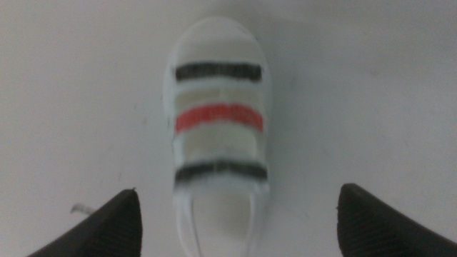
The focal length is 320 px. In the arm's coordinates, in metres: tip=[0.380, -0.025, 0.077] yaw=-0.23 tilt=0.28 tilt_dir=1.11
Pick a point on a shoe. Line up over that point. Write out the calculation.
Shoe: at (217, 128)
Spot straight below the gripper: (236, 186)
Error right in the picture ~ -0.007 m
Error up in the picture ~ 0.026 m
Picture right, in the arm's axes = (cos(yaw), sin(yaw)) = (cos(-0.23), sin(-0.23)) = (0.974, -0.228)
Picture up, in the arm's axes = (-sin(yaw), cos(yaw)) = (0.228, 0.974)
Move = error right * picture right + error up * picture up = -0.007 * (0.974, -0.228) + 0.026 * (0.228, 0.974) = (-0.001, 0.027) m
Goal = tip + move = (0.380, -0.025) + (-0.001, 0.027) = (0.379, 0.002) m
Distance to move = sqrt((-0.001)**2 + 0.027**2) = 0.027 m
Lined up before the move (within 0.02 m)? 0.027 >= 0.02, so no
